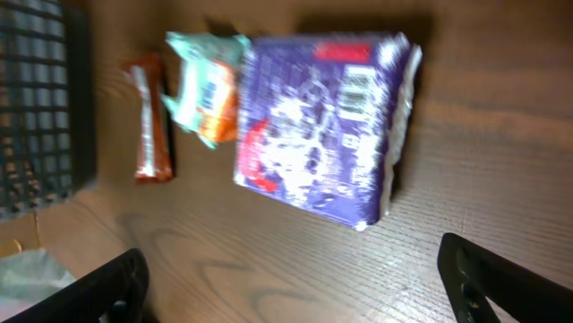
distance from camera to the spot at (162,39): 0.372 metres.
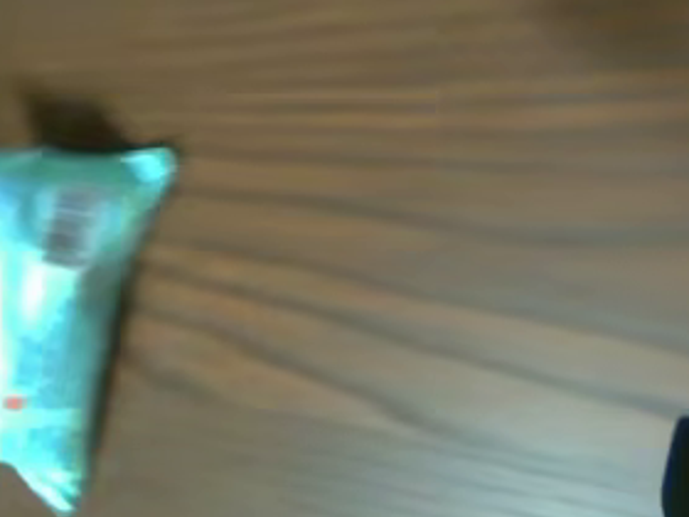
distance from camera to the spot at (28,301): 0.220 metres.
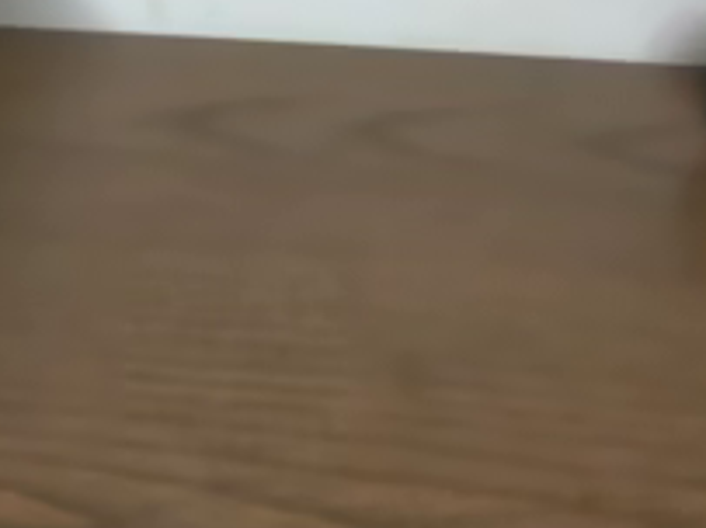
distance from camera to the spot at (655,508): 0.345 metres.
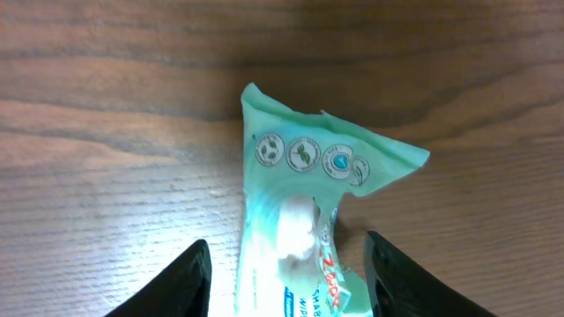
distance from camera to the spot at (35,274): 0.140 metres.
